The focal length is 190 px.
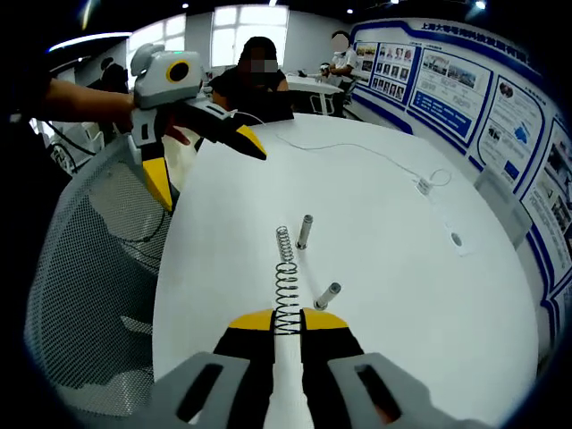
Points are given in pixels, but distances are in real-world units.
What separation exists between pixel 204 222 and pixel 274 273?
0.453ft

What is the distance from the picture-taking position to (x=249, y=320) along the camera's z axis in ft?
0.280

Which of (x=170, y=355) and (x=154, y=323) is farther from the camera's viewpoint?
(x=154, y=323)

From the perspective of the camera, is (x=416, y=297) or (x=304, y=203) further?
(x=304, y=203)

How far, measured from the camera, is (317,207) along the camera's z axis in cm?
32.6

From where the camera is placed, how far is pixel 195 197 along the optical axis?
12.30 inches

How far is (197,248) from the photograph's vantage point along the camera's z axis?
245 millimetres

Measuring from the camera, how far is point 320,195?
0.350 metres

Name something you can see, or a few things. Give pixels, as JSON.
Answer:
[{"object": "mesh chair", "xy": [99, 296]}]

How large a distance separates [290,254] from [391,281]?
159 mm

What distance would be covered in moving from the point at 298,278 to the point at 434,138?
2.594 m

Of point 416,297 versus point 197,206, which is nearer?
point 416,297

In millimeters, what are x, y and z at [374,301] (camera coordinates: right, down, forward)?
(116, 108, 220)

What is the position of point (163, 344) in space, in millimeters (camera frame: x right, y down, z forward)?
(-148, 145, 149)

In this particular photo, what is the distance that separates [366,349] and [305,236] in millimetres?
171

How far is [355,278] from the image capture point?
0.242 m

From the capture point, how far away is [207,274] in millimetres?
221

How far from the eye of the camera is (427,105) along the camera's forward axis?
5.270ft
